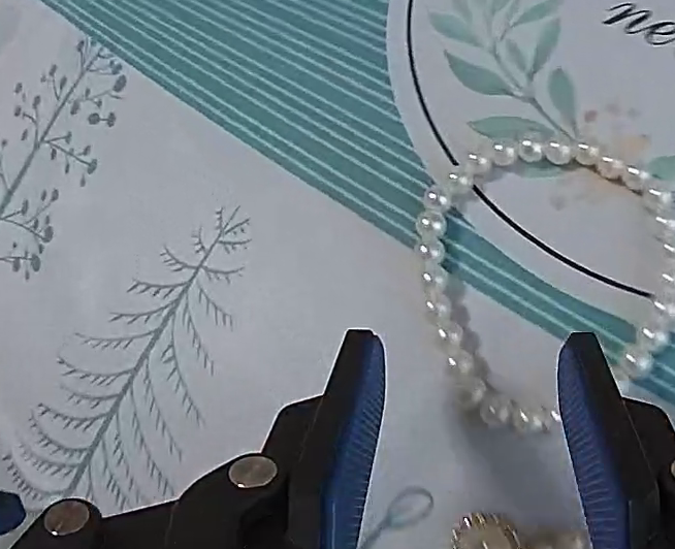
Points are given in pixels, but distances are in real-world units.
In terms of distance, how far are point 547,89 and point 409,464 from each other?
4.20 inches

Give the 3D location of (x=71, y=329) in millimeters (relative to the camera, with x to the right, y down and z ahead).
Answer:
(-89, 20, 198)

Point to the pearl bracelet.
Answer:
[547, 275]

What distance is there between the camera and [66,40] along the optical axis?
241 mm

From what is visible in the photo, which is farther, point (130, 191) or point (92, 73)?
point (92, 73)

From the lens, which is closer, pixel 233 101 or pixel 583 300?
pixel 583 300

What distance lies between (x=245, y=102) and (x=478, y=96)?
0.245ft

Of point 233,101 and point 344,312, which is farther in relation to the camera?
point 233,101

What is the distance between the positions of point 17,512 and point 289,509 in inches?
4.84

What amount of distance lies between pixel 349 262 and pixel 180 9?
0.412ft

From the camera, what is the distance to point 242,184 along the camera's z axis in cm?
18.7

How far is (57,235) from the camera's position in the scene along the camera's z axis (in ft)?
0.691

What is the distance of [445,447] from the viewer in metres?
0.148

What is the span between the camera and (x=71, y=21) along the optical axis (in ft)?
0.801

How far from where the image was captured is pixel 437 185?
16.5cm

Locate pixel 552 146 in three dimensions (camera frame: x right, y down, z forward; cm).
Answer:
(5.4, -3.3, 15.2)

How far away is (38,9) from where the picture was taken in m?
0.258

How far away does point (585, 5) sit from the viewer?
0.164 m
